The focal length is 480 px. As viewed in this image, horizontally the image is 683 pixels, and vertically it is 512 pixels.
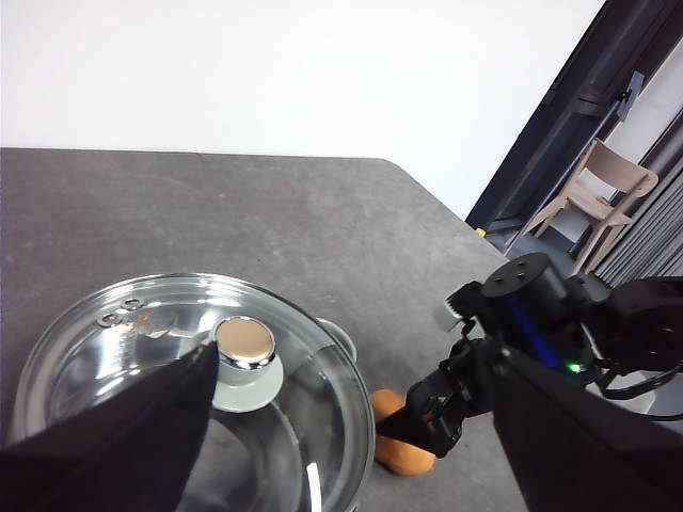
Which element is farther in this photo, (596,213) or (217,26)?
(596,213)

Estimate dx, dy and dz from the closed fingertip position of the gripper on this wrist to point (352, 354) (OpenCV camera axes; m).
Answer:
(0.003, 0.066, 0.325)

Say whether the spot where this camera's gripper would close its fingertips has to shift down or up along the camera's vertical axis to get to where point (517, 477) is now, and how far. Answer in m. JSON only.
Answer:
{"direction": "down", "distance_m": 0.024}

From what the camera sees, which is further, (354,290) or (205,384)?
(354,290)

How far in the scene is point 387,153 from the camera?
3.972 ft

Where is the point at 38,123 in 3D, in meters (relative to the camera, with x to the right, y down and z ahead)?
(-0.436, -0.188, 0.683)

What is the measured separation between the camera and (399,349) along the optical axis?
2.201 ft

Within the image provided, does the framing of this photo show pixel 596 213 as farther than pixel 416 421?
Yes

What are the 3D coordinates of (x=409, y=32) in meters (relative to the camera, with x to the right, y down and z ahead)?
(0.120, -0.451, 0.977)

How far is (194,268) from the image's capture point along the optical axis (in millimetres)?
626

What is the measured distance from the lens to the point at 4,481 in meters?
0.06

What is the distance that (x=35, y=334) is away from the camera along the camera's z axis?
1.525ft

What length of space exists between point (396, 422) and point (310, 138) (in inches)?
27.57

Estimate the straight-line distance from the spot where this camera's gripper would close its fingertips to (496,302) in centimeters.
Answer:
28.8

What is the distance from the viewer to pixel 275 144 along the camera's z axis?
0.97 metres

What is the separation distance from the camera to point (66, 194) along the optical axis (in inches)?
25.06

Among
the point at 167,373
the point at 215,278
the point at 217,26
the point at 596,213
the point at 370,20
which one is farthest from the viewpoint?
the point at 596,213

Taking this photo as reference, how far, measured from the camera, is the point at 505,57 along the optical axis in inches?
48.23

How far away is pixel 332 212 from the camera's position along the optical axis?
0.89 metres

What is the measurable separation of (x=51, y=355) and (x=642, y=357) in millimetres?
419

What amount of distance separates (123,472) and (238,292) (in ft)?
1.16

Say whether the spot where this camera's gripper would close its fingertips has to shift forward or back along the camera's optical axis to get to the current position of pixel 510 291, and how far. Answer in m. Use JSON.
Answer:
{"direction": "forward", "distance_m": 0.252}

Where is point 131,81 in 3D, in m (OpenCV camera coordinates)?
(-0.322, -0.259, 0.720)

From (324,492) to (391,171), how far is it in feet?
3.02

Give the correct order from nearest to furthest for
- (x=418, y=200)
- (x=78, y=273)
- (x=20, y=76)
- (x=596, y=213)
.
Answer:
1. (x=78, y=273)
2. (x=20, y=76)
3. (x=418, y=200)
4. (x=596, y=213)

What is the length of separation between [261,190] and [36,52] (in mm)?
367

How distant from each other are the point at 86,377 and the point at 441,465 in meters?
0.38
